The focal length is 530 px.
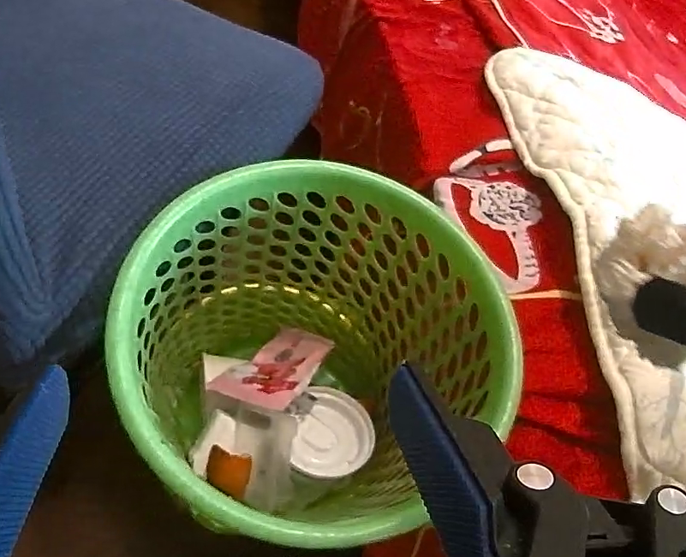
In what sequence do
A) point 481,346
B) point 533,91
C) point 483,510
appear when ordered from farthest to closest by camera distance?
point 533,91 → point 481,346 → point 483,510

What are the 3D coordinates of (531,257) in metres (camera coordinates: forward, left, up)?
(0.408, -0.153, 0.014)

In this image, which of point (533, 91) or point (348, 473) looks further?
point (533, 91)

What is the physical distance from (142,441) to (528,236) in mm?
330

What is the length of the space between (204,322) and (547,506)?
1.374 feet

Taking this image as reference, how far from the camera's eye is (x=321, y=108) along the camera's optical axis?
0.81 m

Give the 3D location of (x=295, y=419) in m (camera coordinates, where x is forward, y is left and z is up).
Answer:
(0.444, 0.037, -0.122)

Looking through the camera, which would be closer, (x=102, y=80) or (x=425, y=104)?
(x=102, y=80)

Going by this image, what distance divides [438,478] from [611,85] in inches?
23.29

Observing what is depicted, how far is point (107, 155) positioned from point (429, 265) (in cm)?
25.7

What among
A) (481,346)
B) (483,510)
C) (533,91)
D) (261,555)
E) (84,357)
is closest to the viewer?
(483,510)

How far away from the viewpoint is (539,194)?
44.5cm

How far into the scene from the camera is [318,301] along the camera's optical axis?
50.5 cm

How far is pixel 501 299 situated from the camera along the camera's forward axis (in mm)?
366

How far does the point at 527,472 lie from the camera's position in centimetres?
8.2

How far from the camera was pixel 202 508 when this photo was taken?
248 millimetres

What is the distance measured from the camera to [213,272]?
42.0 cm

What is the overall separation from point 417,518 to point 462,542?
0.703ft

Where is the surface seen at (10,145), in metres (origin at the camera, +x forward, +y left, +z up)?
(0.317, 0.236, 0.094)

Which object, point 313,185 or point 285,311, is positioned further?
point 285,311

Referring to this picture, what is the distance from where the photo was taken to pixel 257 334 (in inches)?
21.27

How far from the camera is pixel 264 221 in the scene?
40.8 cm

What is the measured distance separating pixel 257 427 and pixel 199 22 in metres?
0.40
